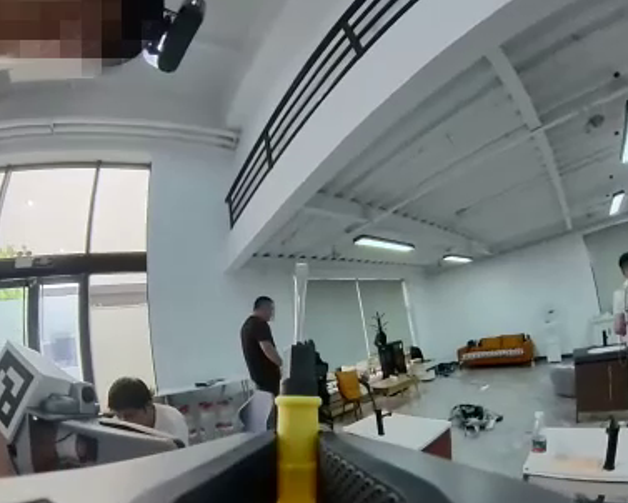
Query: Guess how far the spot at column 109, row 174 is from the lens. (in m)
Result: It's roughly 3.516 m from the lens.
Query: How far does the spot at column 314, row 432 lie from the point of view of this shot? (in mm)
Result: That's 82 mm.
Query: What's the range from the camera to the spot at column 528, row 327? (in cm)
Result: Estimated at 409.9 cm.
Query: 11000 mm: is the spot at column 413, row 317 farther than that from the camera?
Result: no
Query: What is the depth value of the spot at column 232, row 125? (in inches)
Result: The camera is 161.5 in from the spot at column 232, row 125.
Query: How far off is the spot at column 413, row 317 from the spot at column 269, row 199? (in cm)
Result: It's about 488.7 cm.
